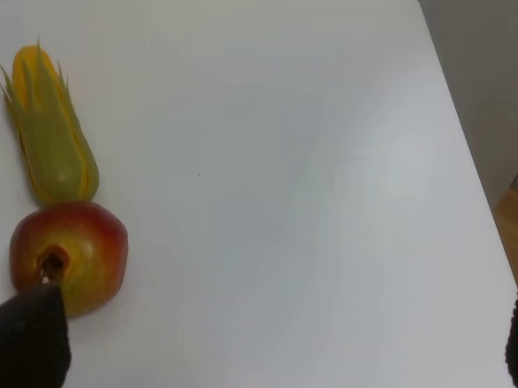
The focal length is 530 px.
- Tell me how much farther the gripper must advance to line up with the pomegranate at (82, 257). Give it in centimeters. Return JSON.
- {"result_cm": 19.5}
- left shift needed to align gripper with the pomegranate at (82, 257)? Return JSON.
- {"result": true}
